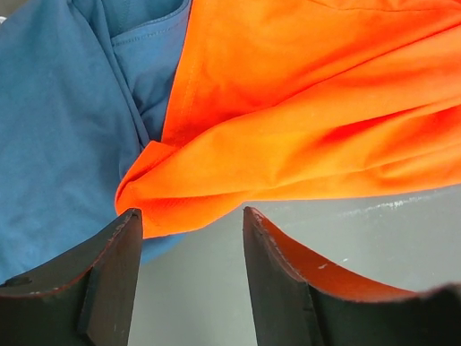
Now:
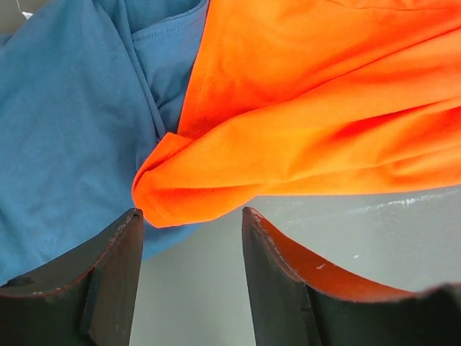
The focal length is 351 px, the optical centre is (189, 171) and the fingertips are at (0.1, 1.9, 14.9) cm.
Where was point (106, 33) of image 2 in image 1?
[83, 38]
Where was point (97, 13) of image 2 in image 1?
[73, 17]
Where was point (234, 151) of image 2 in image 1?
[220, 158]
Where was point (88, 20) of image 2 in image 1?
[64, 24]
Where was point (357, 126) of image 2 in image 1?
[345, 131]
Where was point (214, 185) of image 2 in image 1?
[200, 193]
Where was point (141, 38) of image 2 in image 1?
[121, 43]
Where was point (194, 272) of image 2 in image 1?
[182, 279]
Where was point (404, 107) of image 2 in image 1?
[391, 110]
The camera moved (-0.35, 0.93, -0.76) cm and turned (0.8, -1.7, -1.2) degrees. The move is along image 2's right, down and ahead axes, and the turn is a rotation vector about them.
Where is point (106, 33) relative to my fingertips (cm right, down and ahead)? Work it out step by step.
In image 1: (83, 38)
Lens distortion: small
With the camera's turn undone = (83, 38) rotated by (-0.8, 1.7, 1.2) degrees = (97, 43)
Disparity in y = 43 - 33 = 10 px
Pixels from centre = 43 - 171 = -128 px
Depth = (focal length * move down - pixels from centre * move ahead) / disparity = (351 * 0.93 - (-128) * (-0.76)) / 10 = (326.43 - 97.28) / 10 = 229.15 / 10 = 22.9 cm
Right of the camera = (x - centre x) * depth / focal length = (106 - 189) * 22.9 / 351 = -5.4 cm
Down from the camera = (y - centre y) * depth / focal length = (33 - 171) * 22.9 / 351 = -9.0 cm
From the fingertips = (right, down, depth) - fingertips = (-5.4, -9.0, 22.9) - (0.1, 1.9, 14.9) = (-5.5, -10.9, 8.0) cm
Between the fingers? no
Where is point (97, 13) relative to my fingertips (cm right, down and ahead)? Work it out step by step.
In image 1: (73, 17)
Lens distortion: small
With the camera's turn undone = (73, 17) rotated by (-0.8, 1.7, 1.2) degrees = (88, 22)
Disparity in x = 88 - 97 = -9 px, too small to triangulate
Depth: about 22.6 cm
Right of the camera = (x - centre x) * depth / focal length = (97 - 189) * 22.6 / 351 = -5.9 cm
Down from the camera = (y - centre y) * depth / focal length = (13 - 171) * 22.6 / 351 = -10.2 cm
From the fingertips = (right, down, depth) - fingertips = (-5.9, -10.2, 22.6) - (0.1, 1.9, 14.9) = (-6.0, -12.1, 7.7) cm
Between the fingers? no
